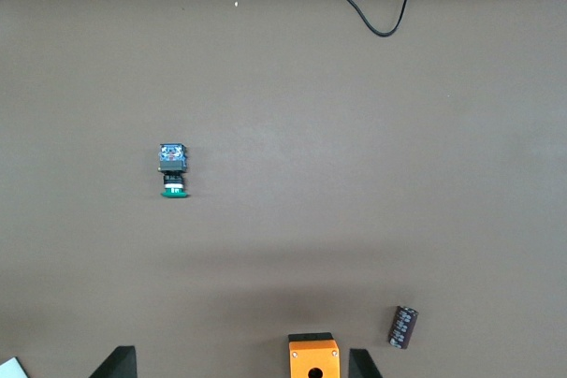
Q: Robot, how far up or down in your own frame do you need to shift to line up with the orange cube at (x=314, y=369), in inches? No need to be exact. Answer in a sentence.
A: Go 8in down.
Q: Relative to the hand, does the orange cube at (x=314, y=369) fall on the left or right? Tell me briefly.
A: Easy: right.
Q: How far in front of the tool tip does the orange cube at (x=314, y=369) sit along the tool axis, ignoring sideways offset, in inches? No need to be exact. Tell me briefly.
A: 14in forward.
